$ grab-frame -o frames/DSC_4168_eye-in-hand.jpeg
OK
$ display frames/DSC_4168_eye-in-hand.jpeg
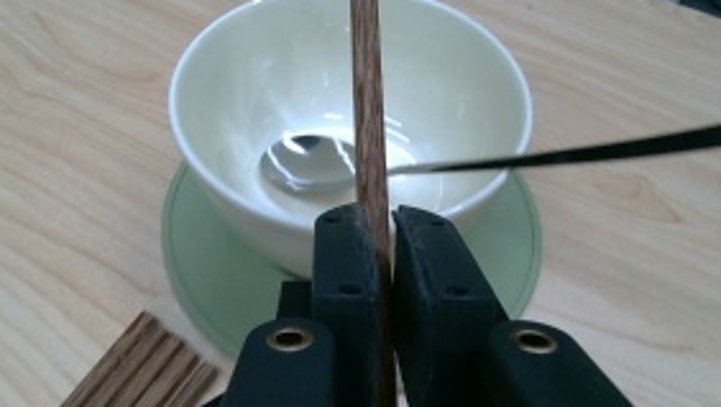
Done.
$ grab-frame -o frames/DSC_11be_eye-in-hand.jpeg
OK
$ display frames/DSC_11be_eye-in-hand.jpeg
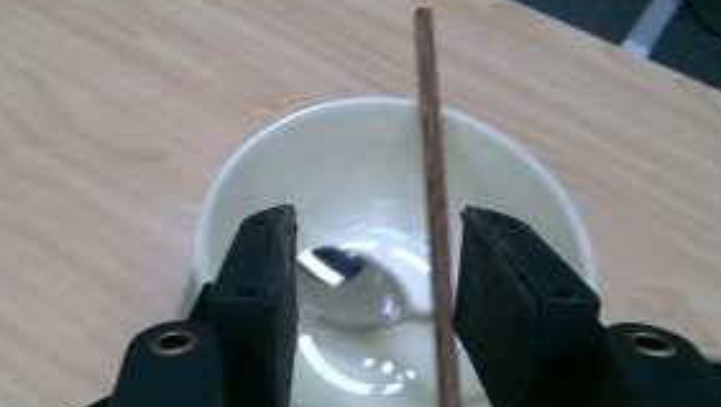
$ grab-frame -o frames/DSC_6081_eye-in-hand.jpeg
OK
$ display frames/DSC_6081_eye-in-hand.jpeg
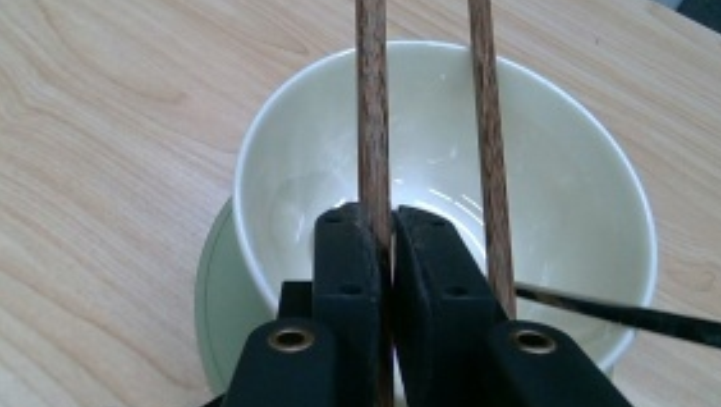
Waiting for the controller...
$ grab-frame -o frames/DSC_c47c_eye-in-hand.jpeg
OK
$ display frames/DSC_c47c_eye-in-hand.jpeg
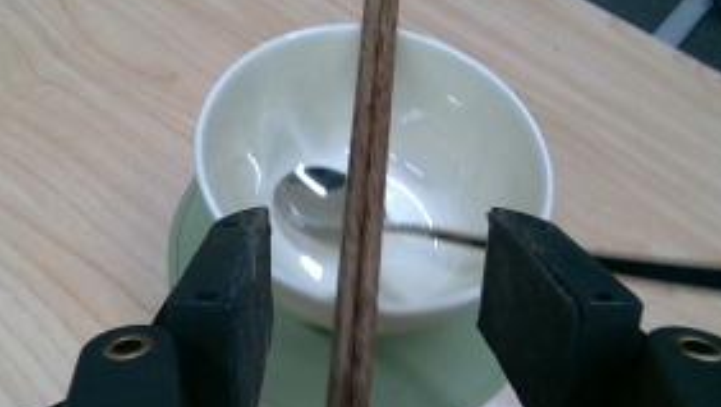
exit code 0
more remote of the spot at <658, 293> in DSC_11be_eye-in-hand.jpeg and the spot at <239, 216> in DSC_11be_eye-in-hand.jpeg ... The spot at <658, 293> in DSC_11be_eye-in-hand.jpeg.
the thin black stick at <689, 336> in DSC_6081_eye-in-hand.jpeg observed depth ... 5.3 inches.
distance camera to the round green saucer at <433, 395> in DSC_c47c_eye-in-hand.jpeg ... 8.3 inches.
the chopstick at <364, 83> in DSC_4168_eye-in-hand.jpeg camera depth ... 4.5 inches.
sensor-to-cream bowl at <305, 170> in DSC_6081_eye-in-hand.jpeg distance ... 7.7 inches.
